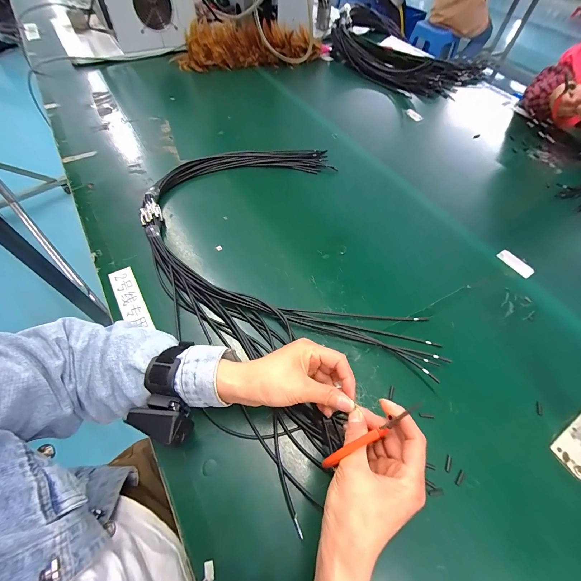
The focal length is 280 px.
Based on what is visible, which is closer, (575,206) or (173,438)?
(173,438)

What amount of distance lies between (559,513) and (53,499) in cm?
49.4

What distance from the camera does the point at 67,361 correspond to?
289 mm

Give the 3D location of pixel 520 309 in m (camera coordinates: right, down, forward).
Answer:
(0.370, 0.031, 0.444)

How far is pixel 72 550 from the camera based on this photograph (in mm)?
216

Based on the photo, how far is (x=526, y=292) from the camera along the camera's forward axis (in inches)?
18.26

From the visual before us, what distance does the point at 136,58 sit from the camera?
897 millimetres

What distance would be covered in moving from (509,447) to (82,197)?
2.596 ft

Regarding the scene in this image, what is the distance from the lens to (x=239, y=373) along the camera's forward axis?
27.2 cm

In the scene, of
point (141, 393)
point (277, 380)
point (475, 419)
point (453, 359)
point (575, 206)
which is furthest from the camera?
point (575, 206)

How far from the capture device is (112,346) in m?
0.30

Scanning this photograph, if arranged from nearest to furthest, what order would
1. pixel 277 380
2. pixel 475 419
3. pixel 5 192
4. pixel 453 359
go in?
pixel 277 380 < pixel 475 419 < pixel 453 359 < pixel 5 192

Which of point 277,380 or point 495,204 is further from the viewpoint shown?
point 495,204

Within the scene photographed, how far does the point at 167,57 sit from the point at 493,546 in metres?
1.39

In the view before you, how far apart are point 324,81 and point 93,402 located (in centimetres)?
120.7

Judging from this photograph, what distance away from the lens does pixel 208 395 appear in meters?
0.27

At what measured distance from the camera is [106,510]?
35.1 centimetres

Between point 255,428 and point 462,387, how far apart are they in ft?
0.90

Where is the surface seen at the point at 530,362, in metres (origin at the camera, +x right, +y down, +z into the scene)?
(0.341, 0.102, 0.394)

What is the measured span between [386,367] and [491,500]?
17.1 cm

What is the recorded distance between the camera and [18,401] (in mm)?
234

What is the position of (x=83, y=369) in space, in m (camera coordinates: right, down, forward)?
(-0.222, 0.085, 0.296)

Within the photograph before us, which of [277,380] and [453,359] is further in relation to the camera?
[453,359]
